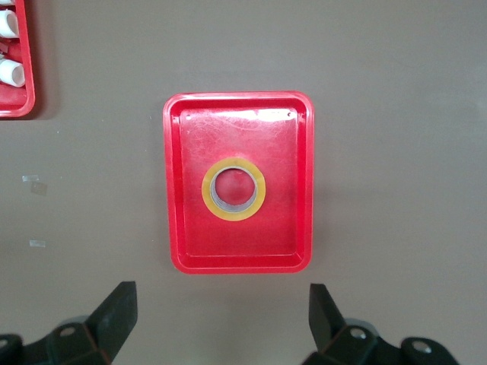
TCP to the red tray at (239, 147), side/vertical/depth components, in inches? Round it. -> 0 inches right, 3 inches up and 16 inches forward
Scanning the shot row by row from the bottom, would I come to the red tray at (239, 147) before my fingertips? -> No
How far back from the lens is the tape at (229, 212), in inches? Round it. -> Approximately 20 inches
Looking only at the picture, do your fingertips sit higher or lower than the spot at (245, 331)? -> Higher
